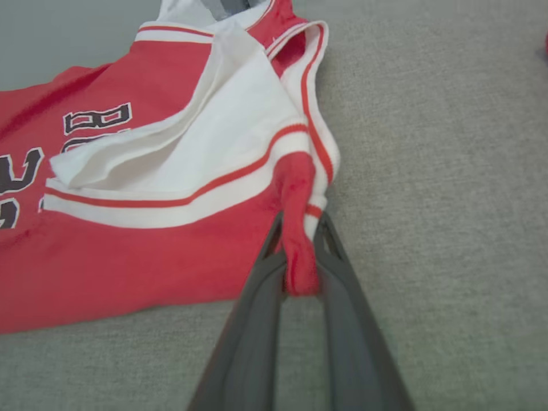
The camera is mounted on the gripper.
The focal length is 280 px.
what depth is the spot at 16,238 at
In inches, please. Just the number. 6.9
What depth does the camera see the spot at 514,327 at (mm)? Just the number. 89
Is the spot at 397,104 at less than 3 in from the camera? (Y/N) N
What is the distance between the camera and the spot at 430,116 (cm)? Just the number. 13.5
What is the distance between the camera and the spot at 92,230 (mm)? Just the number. 149
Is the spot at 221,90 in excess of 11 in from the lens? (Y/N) N
